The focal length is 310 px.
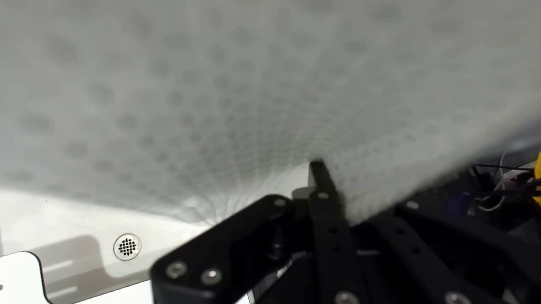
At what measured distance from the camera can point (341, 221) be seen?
0.103 meters

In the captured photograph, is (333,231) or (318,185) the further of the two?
(318,185)

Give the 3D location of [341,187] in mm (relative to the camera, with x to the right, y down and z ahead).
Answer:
(32, 16, 140)

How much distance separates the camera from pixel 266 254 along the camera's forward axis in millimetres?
123

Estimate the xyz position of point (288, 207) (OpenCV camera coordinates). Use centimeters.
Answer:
(0.7, 2.1, 11.7)

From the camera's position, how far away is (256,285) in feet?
0.360

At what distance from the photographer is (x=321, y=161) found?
0.165m

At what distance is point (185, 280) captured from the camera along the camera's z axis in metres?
0.082

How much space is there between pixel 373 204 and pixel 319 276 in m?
0.056

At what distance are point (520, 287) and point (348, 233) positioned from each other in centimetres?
5.0

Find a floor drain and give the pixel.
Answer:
(127,247)

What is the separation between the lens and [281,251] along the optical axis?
12.3cm

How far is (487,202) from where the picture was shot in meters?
0.687

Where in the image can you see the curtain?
(254, 93)

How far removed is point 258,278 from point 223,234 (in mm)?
25

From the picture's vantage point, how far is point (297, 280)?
3.34 inches

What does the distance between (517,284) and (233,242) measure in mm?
84

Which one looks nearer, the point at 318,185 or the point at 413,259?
the point at 413,259
